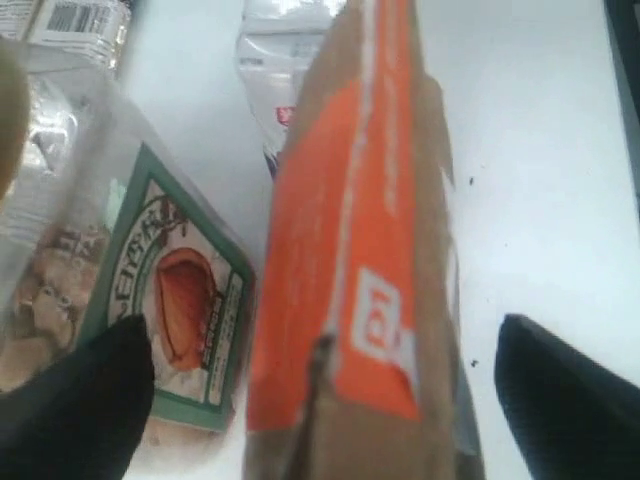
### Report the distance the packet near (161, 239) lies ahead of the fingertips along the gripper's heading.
approximately 0.013 metres

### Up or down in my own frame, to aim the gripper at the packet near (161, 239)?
up

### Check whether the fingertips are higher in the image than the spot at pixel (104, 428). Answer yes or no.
yes

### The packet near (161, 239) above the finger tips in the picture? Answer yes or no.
yes

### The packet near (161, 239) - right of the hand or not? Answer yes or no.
no

